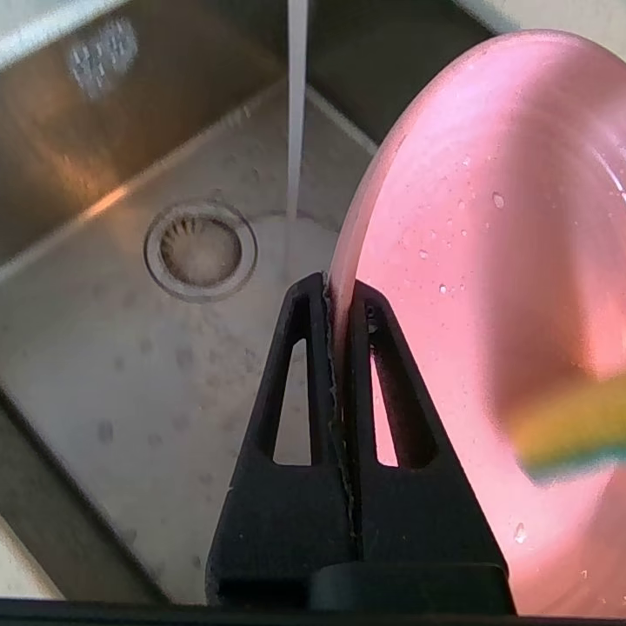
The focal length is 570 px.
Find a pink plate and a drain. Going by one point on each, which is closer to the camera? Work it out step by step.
Pink plate: at (533, 240), depth ~ 19.4 cm
Drain: at (200, 242), depth ~ 61.9 cm
Comparison: 19.4 < 61.9
Closer: pink plate
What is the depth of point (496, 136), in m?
0.176
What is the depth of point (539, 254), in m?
0.196
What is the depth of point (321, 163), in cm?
67.3
